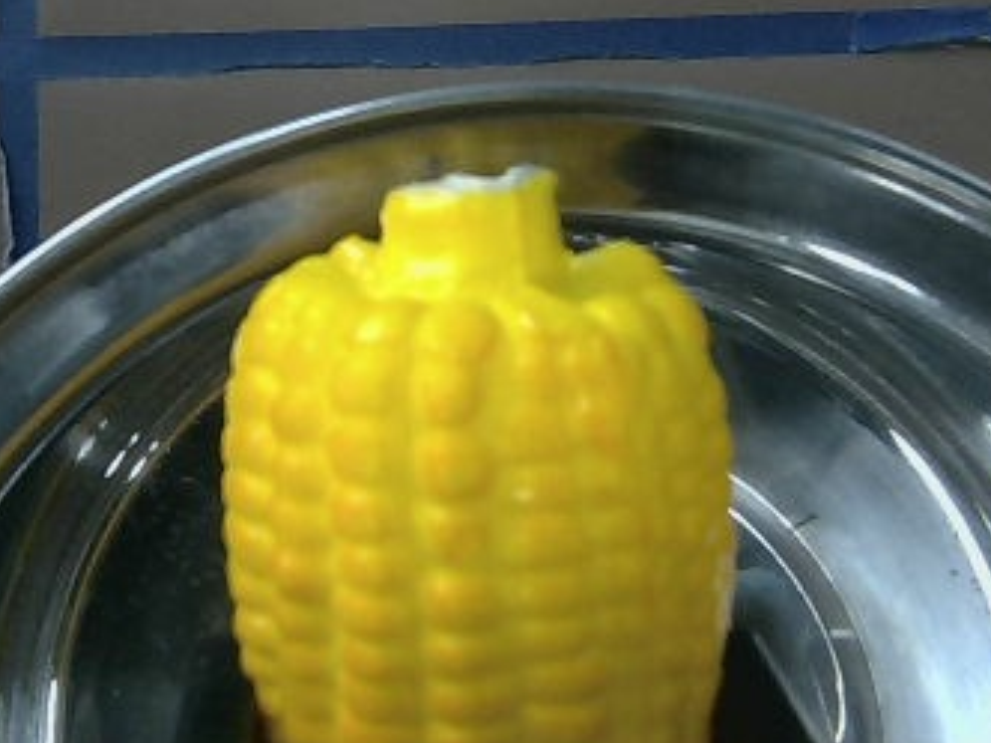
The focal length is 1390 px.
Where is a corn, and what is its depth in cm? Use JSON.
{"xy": [476, 446], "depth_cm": 12.9}
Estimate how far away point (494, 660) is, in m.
0.129
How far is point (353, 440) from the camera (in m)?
0.131
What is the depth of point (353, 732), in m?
0.135
